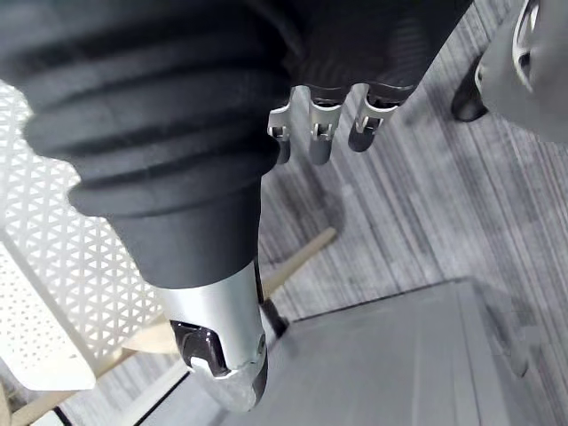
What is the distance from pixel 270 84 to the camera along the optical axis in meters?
0.056

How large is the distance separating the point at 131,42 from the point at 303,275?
2.495 ft

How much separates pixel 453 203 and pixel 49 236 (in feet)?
2.198

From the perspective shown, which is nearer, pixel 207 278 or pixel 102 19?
pixel 102 19

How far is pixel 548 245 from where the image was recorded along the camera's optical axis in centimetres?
52.4

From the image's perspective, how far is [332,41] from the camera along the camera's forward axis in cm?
7.7

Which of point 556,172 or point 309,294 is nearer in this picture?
point 556,172

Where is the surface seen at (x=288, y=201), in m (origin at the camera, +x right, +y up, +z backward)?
(0.031, 0.062, -0.721)

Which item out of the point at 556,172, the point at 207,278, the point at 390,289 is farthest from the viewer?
the point at 390,289

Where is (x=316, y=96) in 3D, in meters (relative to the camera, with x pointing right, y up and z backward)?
(0.020, 0.065, -0.134)

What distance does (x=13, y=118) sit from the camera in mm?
247

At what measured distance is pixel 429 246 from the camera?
24.21 inches

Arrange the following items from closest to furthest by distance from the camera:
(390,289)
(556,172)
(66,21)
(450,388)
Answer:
(66,21)
(450,388)
(556,172)
(390,289)

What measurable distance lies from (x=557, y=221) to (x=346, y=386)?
0.510m

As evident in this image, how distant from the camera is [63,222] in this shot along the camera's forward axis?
25.3 centimetres

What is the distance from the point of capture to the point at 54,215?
250 millimetres

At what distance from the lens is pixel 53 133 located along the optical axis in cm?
4.8

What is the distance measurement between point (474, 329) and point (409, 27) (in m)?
0.475

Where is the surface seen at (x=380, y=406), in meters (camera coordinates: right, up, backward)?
(0.141, -0.249, -0.366)

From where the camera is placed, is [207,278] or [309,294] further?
[309,294]

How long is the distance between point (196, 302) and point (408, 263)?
67.4cm

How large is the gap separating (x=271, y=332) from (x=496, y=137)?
0.717 metres

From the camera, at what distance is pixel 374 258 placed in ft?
2.215
